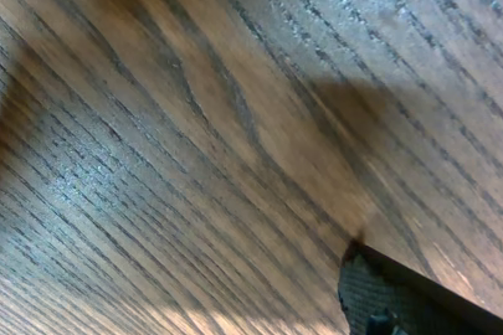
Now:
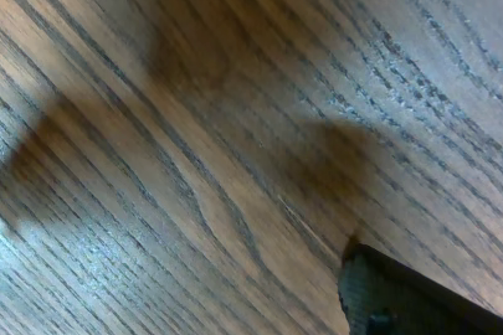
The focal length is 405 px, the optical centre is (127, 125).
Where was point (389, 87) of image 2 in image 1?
out of view
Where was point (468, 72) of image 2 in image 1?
out of view
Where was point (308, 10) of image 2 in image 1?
out of view
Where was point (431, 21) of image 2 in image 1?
out of view
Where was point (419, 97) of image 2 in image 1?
out of view
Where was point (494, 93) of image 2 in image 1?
out of view
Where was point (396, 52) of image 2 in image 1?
out of view
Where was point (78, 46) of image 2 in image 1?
out of view
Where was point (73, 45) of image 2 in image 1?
out of view
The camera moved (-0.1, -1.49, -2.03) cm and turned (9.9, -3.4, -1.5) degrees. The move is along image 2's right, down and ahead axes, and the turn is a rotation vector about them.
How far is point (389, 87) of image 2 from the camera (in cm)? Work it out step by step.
Same point in image 1: out of view, so can't triangulate
Estimated depth ≈ 8.5 cm
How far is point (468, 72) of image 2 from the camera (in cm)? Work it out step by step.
Same point in image 1: out of view, so can't triangulate
Estimated depth ≈ 8.1 cm
